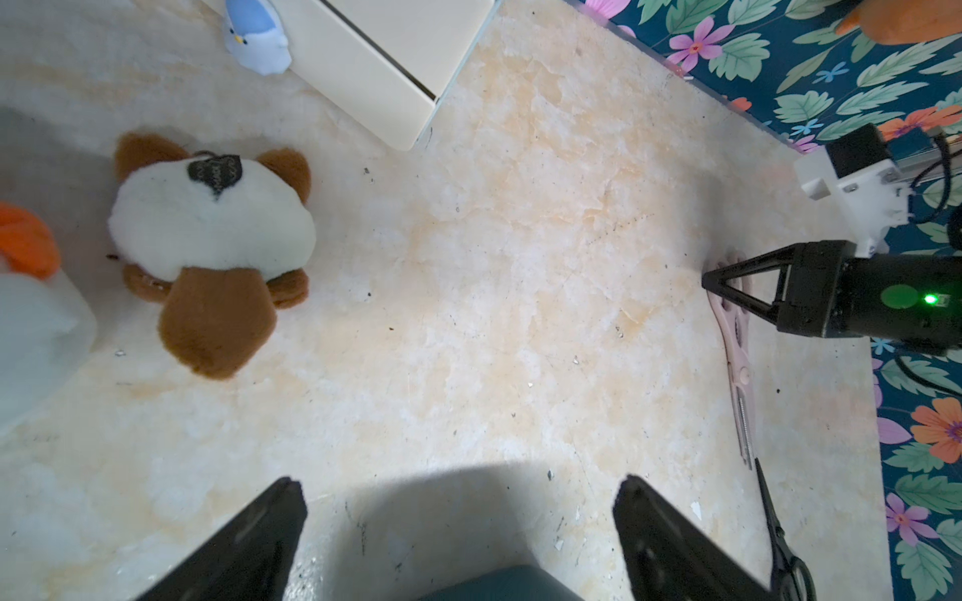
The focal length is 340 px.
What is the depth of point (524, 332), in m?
0.24
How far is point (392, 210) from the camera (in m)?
0.21
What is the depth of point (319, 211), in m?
0.19
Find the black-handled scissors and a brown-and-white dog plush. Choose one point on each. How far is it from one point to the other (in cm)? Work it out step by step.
Black-handled scissors: pixel (796, 577), depth ~ 36.4 cm
Brown-and-white dog plush: pixel (212, 224), depth ~ 13.5 cm
Difference across the image ~ 55.7 cm
Depth difference = 36.4 - 13.5 = 22.9 cm
Straight-line distance = sqrt(difference across the image**2 + depth difference**2) = sqrt(55.7**2 + 22.9**2) = 60.2 cm
